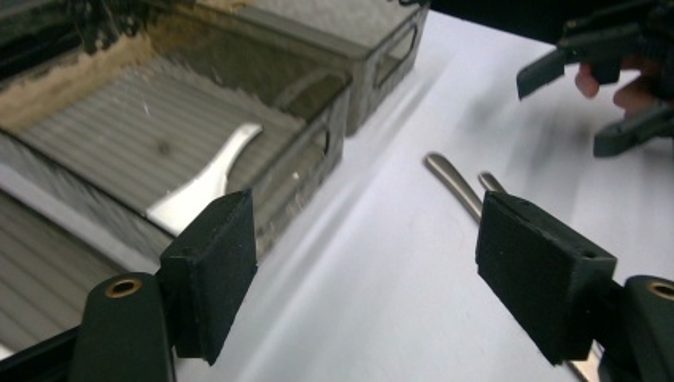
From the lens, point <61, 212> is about 0.235 m away.
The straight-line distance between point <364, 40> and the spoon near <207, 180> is 0.259 m.
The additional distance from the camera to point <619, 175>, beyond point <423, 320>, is 0.085 m.
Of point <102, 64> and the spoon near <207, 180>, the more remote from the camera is point <102, 64>.
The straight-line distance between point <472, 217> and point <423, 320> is 0.091 m.
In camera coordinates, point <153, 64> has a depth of 0.346 m.
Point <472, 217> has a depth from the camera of 0.258 m.
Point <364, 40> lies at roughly 0.401 m from the camera.
